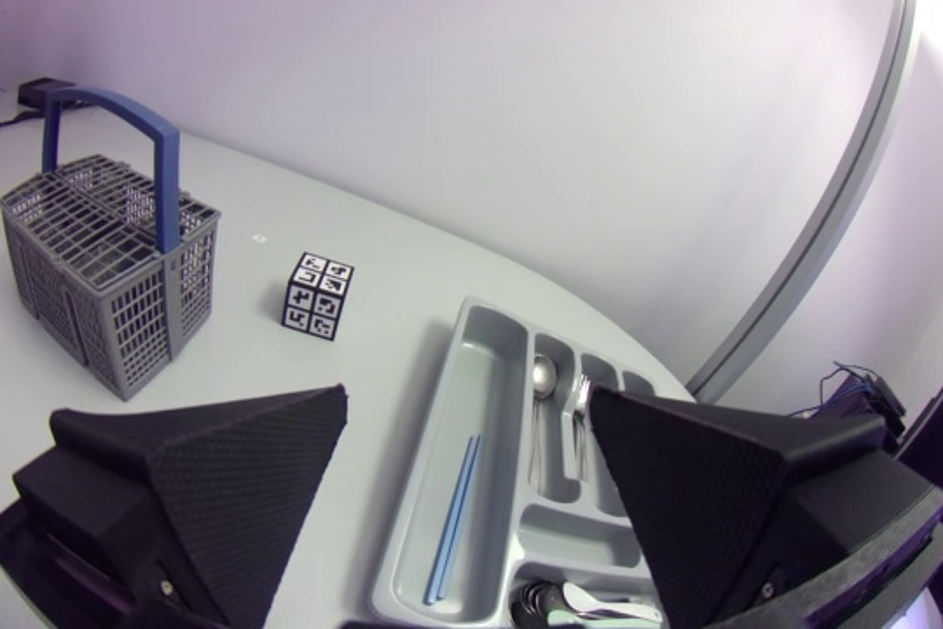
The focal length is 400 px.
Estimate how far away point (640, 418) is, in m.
0.078
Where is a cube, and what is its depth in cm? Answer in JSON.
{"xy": [320, 280], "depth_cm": 37.6}
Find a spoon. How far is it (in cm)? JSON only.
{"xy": [545, 373], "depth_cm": 47.0}
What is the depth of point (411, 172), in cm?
71.1
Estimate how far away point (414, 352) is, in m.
0.443
